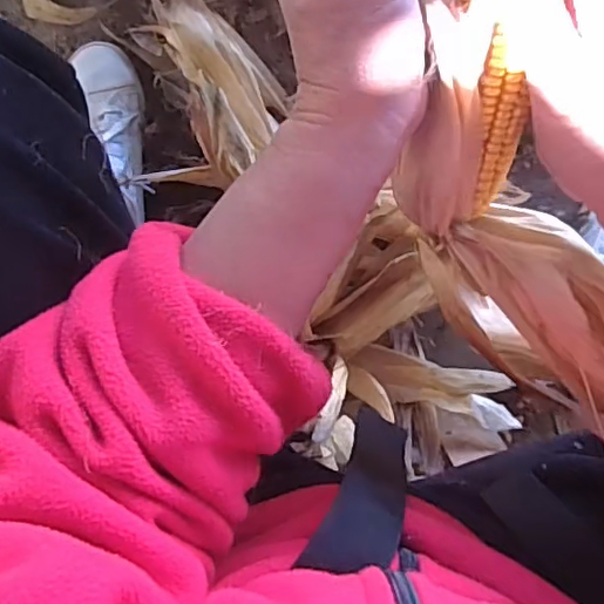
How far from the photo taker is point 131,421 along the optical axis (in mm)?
242

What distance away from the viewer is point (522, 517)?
38.7cm

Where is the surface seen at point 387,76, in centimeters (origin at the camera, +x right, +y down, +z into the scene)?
(3.2, -8.5, 23.7)

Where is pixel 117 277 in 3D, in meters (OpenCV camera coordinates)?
(-0.077, -0.012, 0.270)

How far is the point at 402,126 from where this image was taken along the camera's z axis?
0.839 ft

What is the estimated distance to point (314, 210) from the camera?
10.06 inches

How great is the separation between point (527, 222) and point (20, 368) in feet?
0.83

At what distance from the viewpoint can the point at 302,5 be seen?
0.23 meters

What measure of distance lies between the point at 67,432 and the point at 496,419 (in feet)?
1.35

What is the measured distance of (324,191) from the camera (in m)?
0.25

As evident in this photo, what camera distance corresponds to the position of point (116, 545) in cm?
23.7

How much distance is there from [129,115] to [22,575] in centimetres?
50.7

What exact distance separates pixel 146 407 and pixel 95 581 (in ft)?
0.20

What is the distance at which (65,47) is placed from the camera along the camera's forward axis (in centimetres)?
65.1

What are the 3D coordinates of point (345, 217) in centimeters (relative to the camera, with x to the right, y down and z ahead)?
(1.8, -3.7, 27.1)

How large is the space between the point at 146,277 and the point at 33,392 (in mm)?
58

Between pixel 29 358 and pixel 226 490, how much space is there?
0.313 feet

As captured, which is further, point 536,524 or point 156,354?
point 536,524

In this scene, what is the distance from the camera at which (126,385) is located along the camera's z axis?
0.24 m

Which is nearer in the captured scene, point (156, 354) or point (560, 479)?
point (156, 354)
